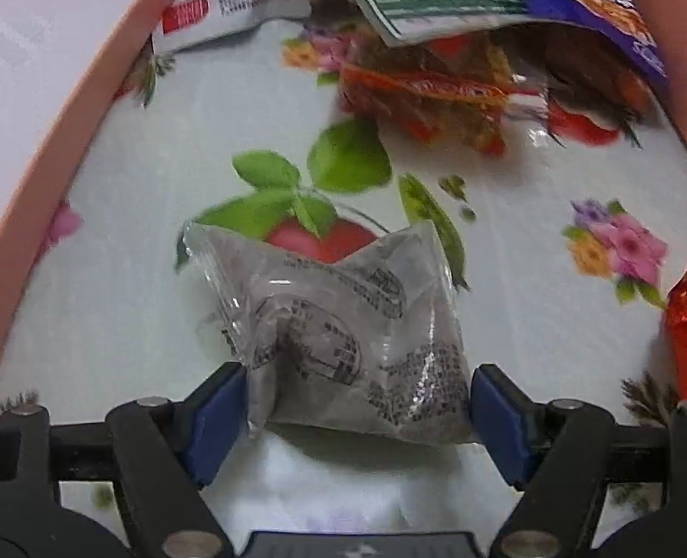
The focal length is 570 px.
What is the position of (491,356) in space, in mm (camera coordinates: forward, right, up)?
(200, 52, -28)

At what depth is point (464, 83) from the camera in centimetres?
24.9

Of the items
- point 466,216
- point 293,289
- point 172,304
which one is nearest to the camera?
point 293,289

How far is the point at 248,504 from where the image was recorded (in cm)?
16.4

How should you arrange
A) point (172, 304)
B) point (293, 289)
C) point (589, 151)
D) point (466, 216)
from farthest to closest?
1. point (589, 151)
2. point (466, 216)
3. point (172, 304)
4. point (293, 289)

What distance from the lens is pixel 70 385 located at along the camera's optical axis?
0.172m

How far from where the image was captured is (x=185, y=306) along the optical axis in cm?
19.4

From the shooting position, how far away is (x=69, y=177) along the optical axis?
209 mm

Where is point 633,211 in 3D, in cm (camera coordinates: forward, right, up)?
(25.1, 14.0, 3.1)

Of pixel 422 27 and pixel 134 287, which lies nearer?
pixel 134 287

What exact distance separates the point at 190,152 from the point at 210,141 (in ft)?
0.034

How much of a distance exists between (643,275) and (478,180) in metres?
0.086

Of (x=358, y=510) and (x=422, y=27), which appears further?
(x=422, y=27)

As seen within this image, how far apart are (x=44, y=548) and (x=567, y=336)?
0.194m

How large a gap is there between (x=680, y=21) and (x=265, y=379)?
0.309m

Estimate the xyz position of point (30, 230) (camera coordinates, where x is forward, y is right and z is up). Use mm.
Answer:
(182, -111, 16)

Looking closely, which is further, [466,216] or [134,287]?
[466,216]

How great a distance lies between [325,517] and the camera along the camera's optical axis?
0.539 ft

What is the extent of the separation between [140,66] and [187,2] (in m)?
0.055

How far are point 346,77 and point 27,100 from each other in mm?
152

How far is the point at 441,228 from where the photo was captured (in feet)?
0.747

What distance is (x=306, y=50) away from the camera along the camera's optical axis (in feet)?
0.915

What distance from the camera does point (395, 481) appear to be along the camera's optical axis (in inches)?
6.82
